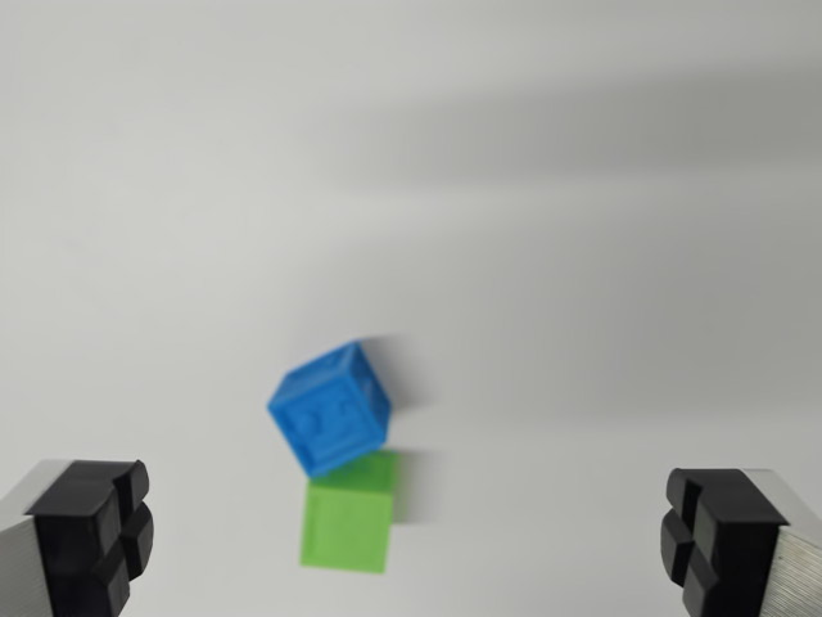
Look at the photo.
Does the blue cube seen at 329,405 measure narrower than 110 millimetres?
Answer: Yes
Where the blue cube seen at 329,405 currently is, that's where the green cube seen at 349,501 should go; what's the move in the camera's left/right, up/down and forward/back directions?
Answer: Left 11 millimetres, up 60 millimetres, back 12 millimetres
